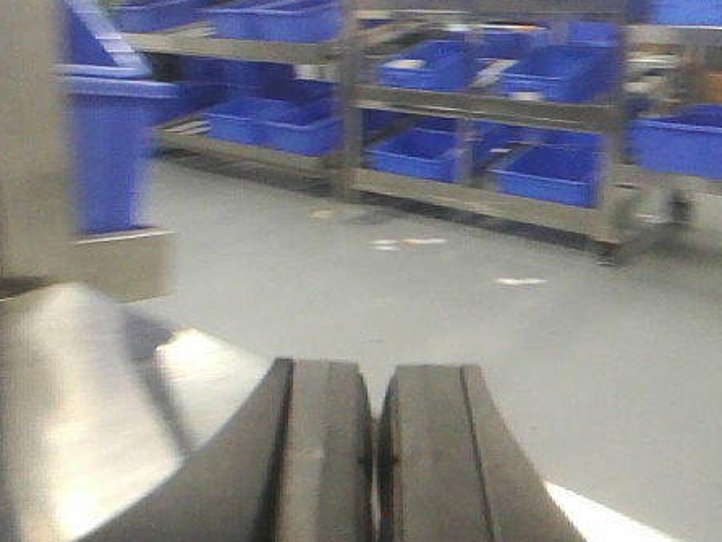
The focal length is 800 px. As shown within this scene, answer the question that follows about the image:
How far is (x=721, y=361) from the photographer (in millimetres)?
2169

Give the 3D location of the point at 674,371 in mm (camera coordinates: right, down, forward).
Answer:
(820, 261, 2123)

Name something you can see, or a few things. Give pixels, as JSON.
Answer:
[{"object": "shiny steel table", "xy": [99, 427]}]

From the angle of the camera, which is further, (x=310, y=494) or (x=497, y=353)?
(x=497, y=353)

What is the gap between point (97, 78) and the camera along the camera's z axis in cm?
65.5

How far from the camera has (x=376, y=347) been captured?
229.7cm

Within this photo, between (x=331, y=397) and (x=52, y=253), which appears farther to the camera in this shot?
(x=52, y=253)

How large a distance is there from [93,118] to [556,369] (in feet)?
5.563

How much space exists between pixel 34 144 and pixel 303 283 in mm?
2272

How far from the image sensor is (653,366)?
2154 mm

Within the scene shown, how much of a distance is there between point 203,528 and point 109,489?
312 mm

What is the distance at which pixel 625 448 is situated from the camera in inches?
70.48

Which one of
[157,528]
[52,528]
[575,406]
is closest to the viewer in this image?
[157,528]

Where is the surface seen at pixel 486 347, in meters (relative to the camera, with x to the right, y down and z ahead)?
(0.356, 0.215, 2.278)

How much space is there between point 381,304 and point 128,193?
1.925m

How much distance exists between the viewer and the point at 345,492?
3.51 inches

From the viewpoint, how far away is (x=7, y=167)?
561 millimetres

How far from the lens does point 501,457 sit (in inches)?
3.68
